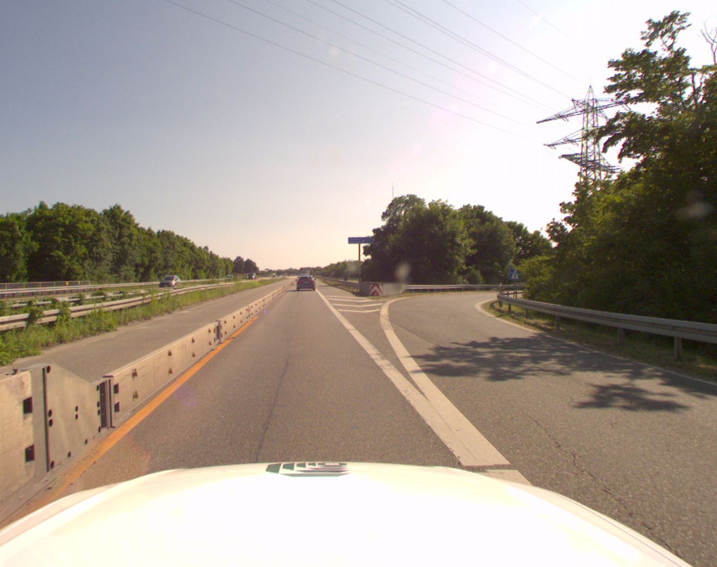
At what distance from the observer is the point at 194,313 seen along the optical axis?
21.7 meters

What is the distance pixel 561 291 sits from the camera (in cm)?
2300

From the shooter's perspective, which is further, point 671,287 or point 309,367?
point 671,287

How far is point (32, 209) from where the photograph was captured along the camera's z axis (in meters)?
50.4

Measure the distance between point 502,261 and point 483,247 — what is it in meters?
3.56

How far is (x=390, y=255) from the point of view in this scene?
62.6 metres

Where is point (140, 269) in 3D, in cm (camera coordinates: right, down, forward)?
(-3318, -209, 7133)

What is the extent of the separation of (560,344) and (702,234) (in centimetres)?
584

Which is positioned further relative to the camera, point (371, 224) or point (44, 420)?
point (371, 224)

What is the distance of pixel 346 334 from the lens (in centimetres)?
1285

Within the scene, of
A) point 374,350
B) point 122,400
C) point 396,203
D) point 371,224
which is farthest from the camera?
point 396,203

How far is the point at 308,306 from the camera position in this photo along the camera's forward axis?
24.6m

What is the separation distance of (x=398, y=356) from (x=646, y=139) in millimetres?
11223

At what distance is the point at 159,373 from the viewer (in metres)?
6.53

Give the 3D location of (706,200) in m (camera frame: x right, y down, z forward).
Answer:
(9.09, -2.18, 14.37)

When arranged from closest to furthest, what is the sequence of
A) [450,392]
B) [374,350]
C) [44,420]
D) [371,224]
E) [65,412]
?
1. [44,420]
2. [65,412]
3. [450,392]
4. [374,350]
5. [371,224]

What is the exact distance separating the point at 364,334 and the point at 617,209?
974 centimetres

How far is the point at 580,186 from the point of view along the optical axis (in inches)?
999

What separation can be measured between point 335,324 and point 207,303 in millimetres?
15350

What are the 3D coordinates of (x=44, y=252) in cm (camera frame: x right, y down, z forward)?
(-3280, -323, 4794)

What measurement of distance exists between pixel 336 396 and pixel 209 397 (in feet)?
5.36

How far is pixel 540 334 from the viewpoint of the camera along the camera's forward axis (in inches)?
546

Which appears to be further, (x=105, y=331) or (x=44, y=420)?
(x=105, y=331)
